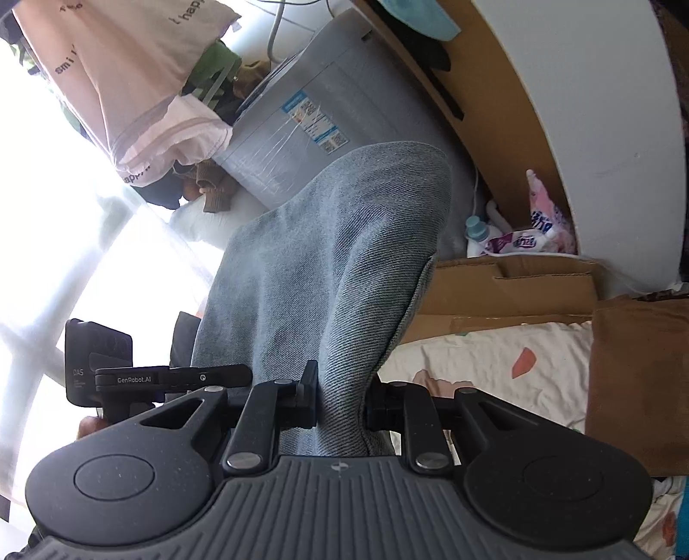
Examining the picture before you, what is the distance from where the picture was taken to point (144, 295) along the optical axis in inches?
42.68

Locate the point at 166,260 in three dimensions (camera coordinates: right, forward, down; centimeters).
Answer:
(-67.8, 114.3, -9.3)

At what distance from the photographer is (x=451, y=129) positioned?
0.867 metres

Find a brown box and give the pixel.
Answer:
(637, 379)

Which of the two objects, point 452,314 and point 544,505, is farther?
point 452,314

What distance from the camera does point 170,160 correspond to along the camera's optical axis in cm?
78.2

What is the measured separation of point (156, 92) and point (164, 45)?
11.5 cm

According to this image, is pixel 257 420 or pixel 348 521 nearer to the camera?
pixel 348 521

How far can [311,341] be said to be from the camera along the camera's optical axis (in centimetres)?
14.3

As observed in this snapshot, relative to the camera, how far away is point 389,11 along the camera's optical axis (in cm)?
49.7

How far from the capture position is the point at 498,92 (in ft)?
1.993

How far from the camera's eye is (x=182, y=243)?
115.4 cm

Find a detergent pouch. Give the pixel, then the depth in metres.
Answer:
(530, 233), 0.642 metres

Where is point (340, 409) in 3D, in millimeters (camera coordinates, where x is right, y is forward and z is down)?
(1, 94, 38)

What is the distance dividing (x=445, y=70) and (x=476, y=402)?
2.516 ft

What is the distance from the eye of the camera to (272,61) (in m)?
0.932

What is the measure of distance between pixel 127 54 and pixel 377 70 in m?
0.565

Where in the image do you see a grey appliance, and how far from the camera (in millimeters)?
(327, 125), 610 millimeters

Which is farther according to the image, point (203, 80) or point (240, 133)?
point (240, 133)

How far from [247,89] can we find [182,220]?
537 mm
